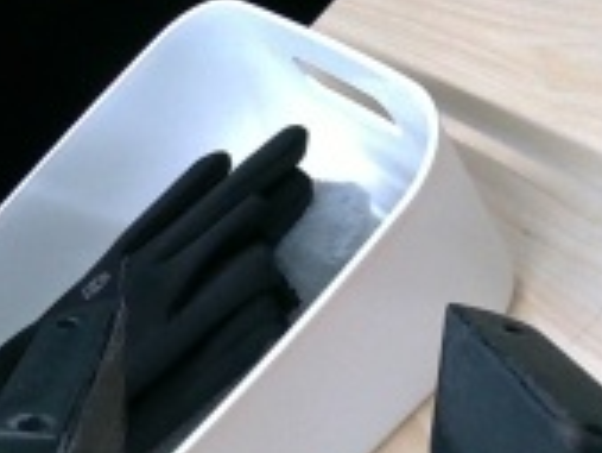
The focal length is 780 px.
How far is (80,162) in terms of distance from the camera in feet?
1.249

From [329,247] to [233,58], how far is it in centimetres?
13.2

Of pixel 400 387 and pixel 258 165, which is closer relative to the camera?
pixel 400 387

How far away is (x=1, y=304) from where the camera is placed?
1.269 feet

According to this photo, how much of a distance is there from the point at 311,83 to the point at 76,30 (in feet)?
2.275

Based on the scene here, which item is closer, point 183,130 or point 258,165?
point 258,165

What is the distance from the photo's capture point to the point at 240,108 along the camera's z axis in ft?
1.337

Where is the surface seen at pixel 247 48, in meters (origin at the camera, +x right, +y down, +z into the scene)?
(-0.027, -0.083, 0.375)

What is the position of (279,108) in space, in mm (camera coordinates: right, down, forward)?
(-13, -59, 405)

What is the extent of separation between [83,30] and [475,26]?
0.681 m

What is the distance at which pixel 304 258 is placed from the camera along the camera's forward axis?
298 millimetres

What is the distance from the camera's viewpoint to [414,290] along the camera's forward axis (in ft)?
0.832

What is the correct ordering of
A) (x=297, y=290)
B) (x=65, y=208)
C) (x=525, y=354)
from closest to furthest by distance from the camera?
1. (x=525, y=354)
2. (x=297, y=290)
3. (x=65, y=208)

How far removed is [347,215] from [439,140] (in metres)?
0.069

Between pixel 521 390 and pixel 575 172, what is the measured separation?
26.5 centimetres

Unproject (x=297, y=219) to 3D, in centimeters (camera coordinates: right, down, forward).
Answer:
(-0.2, -0.2, 31.0)

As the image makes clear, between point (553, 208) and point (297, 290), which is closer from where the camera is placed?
point (297, 290)

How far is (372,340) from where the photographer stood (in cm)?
25.2

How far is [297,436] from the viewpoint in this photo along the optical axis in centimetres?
25.5

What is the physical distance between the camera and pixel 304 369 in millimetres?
238

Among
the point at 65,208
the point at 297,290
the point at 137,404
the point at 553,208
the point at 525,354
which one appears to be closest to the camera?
the point at 525,354

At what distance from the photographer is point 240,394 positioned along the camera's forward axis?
22.5cm

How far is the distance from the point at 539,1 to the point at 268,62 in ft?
0.439
